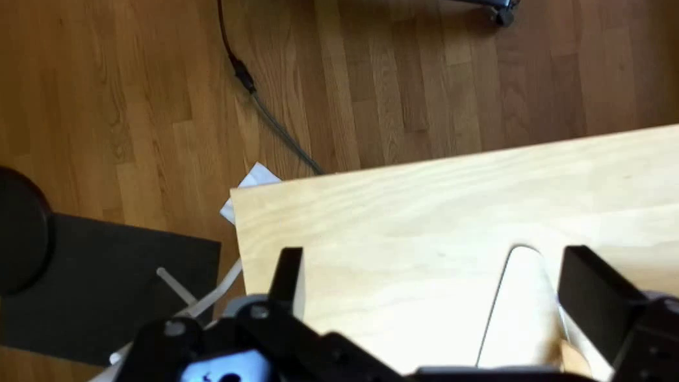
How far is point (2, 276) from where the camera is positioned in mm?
1269

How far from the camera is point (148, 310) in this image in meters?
1.24

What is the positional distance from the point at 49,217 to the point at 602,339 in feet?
4.59

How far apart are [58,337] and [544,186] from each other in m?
1.36

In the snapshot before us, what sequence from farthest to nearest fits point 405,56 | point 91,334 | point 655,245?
point 91,334 → point 405,56 → point 655,245

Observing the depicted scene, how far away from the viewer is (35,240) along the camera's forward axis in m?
1.25

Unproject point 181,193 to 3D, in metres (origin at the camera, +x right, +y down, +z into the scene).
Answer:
(-0.404, 0.006, 1.224)

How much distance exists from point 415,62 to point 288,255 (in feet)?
3.40

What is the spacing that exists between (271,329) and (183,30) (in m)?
1.23

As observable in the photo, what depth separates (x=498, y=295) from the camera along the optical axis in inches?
15.16

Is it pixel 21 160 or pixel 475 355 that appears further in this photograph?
pixel 21 160

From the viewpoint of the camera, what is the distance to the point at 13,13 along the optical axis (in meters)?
1.26

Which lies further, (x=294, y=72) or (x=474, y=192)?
(x=294, y=72)

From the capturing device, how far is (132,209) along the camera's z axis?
1.25 meters

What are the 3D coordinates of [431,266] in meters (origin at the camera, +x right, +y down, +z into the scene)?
(0.076, 0.062, 0.391)

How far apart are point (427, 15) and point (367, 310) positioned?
881 millimetres

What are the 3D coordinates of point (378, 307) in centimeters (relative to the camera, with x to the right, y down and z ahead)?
(3.3, 9.9, 40.1)

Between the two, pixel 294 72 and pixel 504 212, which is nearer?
pixel 504 212

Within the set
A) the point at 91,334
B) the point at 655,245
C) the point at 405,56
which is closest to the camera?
the point at 655,245

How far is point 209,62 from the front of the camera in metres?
1.19

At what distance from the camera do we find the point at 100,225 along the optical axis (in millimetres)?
1251

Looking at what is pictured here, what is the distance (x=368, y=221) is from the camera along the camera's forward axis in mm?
395

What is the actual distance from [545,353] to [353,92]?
849 millimetres
